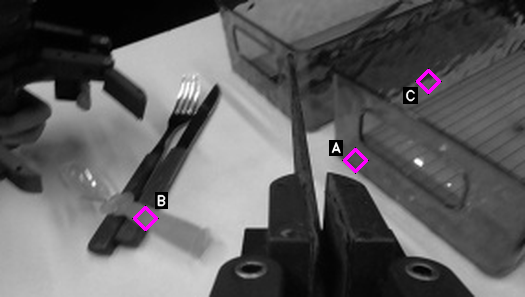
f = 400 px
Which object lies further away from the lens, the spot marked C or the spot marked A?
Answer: The spot marked C.
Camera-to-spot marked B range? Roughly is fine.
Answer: 0.27 m.
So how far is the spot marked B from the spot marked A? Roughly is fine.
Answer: 0.15 m.
